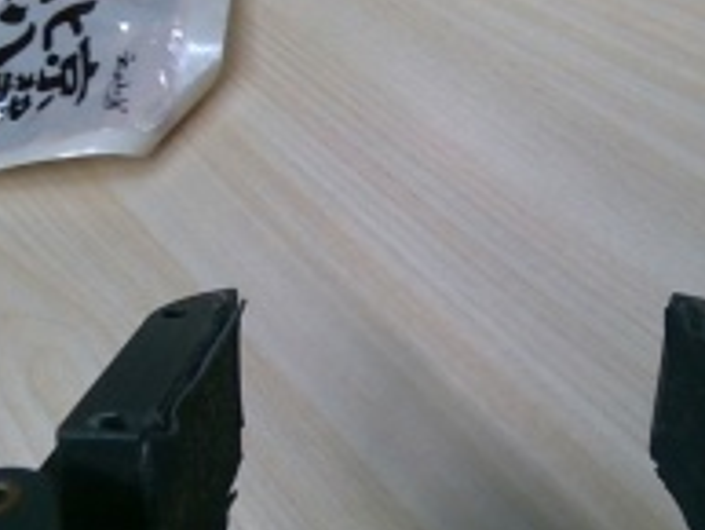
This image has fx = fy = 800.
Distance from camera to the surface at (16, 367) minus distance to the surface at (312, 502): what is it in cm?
It's 3.0 cm deeper.
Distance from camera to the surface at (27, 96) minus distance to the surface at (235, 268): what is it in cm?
It's 3.2 cm deeper.
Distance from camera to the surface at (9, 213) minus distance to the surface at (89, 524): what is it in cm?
It's 12.1 cm deeper.
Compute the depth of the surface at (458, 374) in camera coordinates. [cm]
That's 14.1 cm.
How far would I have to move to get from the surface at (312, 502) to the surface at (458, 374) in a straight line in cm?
Around 3.4 cm.
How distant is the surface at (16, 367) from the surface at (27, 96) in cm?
Roughly 6.9 cm.
